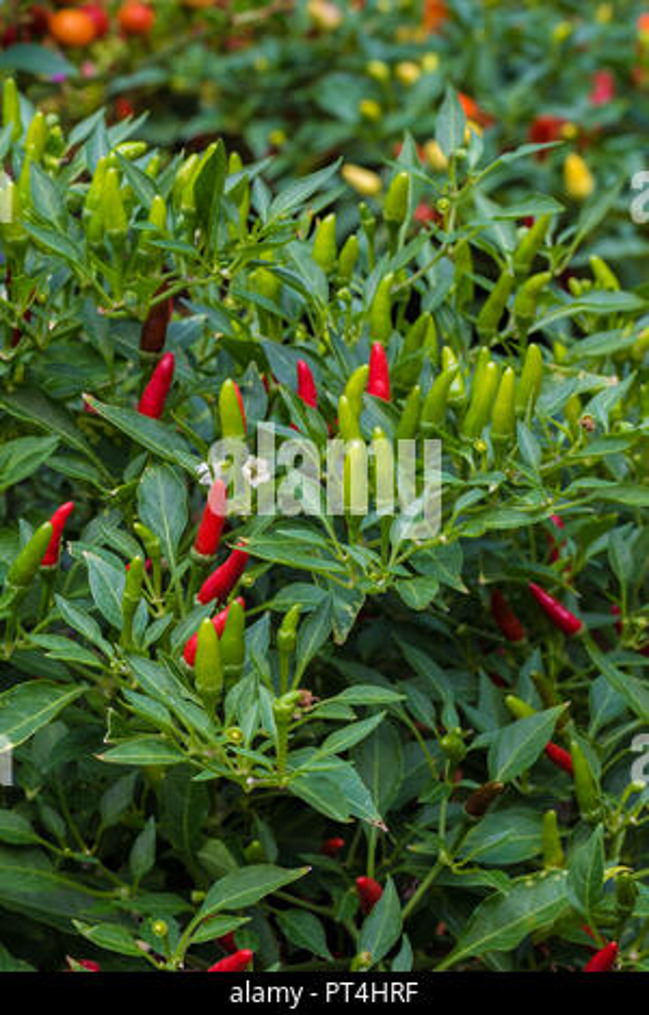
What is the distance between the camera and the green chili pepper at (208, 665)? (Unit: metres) Looks like 0.696m.
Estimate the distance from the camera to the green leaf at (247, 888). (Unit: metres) Close to 0.745m.
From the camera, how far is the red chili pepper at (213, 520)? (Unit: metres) It's roughly 0.762m from the lens.
